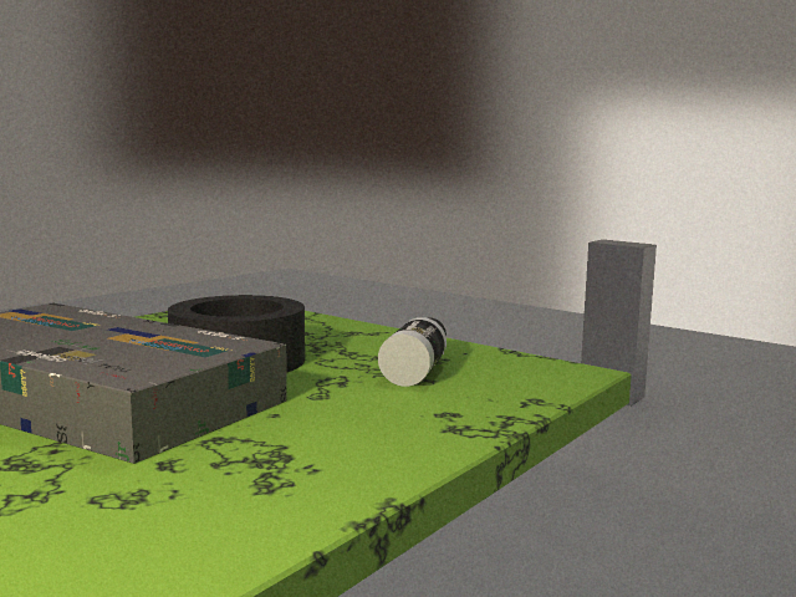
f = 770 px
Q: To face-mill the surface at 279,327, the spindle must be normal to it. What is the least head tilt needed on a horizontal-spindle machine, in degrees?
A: Around 0°.
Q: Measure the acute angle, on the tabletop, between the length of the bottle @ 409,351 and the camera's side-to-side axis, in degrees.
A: Around 75°.
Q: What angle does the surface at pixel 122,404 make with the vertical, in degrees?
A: Around 0°.
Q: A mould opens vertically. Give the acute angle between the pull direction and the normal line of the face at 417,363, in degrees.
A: Around 90°.
